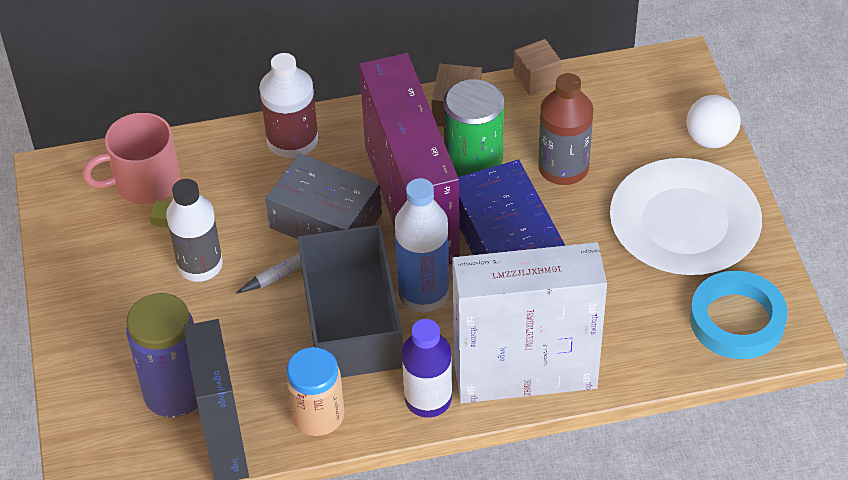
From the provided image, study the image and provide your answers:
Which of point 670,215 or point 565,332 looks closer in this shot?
point 565,332

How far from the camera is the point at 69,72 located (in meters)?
2.59

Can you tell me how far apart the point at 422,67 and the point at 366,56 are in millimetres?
96

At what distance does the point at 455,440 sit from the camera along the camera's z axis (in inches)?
78.63

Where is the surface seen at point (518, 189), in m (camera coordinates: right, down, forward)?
(0.113, -0.060, 2.143)

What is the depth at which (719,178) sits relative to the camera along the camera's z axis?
2.21m

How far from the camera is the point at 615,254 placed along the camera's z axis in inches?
84.81

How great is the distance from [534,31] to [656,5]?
30.68 inches

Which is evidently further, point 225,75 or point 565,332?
point 225,75

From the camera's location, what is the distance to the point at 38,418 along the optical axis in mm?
2027

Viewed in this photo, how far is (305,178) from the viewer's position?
7.099ft

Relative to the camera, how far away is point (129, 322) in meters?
1.93

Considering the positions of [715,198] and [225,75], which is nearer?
[715,198]

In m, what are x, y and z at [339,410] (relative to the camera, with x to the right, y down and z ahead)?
(-0.094, 0.189, 1.985)

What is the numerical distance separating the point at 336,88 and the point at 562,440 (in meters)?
0.66

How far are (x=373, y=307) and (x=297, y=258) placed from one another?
0.369ft

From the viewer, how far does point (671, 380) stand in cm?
203.9
